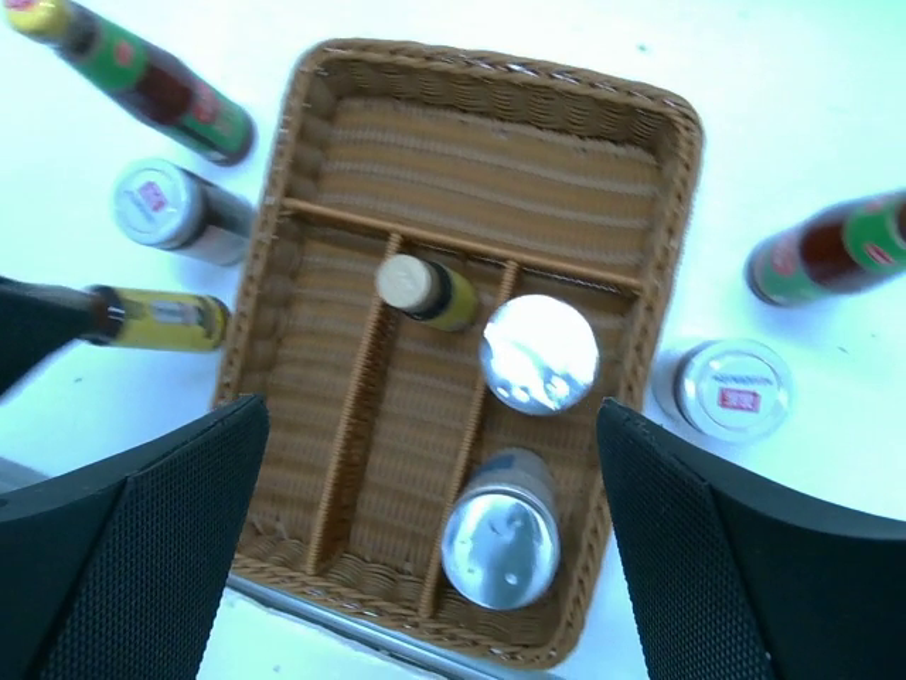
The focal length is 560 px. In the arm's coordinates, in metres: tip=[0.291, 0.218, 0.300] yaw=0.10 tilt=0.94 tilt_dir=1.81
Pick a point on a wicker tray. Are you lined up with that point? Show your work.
Wicker tray: pixel (542, 177)
Spot straight below the gripper: (488, 392)
Gap right in the image ≈ 0.024 m
Gap up in the image ≈ 0.157 m
Image right, in the arm's axes = (cos(yaw), sin(yaw)) = (cos(0.10), sin(0.10)) = (0.995, 0.100)
Image up, in the arm's axes = (-sin(yaw), cos(yaw)) = (-0.100, 0.995)
Move = gap right × image right + gap up × image up = 0.024 × (0.995, 0.100) + 0.157 × (-0.100, 0.995) = (0.008, 0.159) m
New position = tip + move = (0.291, 0.218) + (0.008, 0.159) = (0.299, 0.377) m
Distance to move = √(0.008² + 0.159²) = 0.159 m
Lined up (within 0.02 m)? 0.159 ≥ 0.02, so no
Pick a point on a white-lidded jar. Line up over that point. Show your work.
White-lidded jar: pixel (167, 208)
Spot straight below the gripper: (488, 392)
Gap right in the image ≈ -0.227 m
Gap up in the image ≈ 0.119 m
Image right, in the arm's axes = (cos(yaw), sin(yaw)) = (cos(0.10), sin(0.10)) = (0.995, 0.100)
Image up, in the arm's axes = (-sin(yaw), cos(yaw)) = (-0.100, 0.995)
Move = gap right × image right + gap up × image up = -0.227 × (0.995, 0.100) + 0.119 × (-0.100, 0.995) = (-0.238, 0.096) m
New position = tip + move = (0.291, 0.218) + (-0.238, 0.096) = (0.053, 0.314) m
Distance to move = √((-0.238)² + 0.096²) = 0.257 m
Lined up already (within 0.02 m)? 0.257 ≥ 0.02, so no
